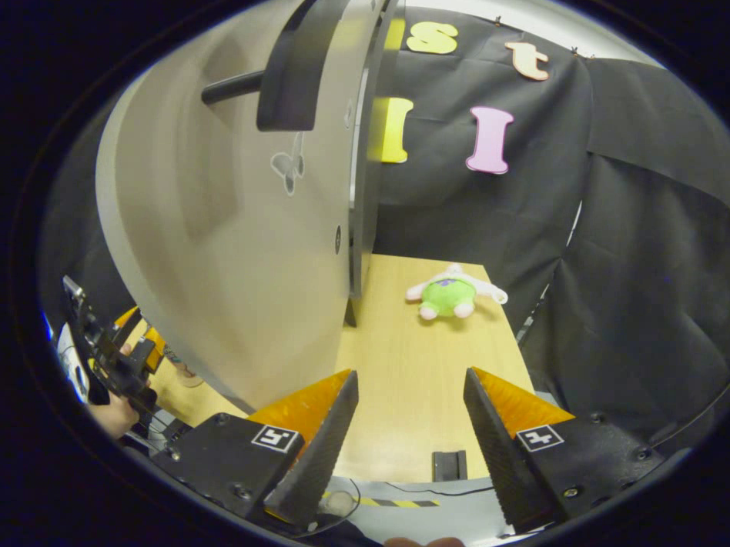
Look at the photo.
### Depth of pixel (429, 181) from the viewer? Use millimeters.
779 millimeters.

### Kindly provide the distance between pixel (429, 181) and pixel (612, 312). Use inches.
34 inches.

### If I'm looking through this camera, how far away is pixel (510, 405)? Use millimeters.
85 millimeters.

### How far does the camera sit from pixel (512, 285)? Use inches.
36 inches.

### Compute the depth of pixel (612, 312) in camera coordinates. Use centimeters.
52 centimeters.

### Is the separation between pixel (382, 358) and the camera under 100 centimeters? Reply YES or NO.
YES.

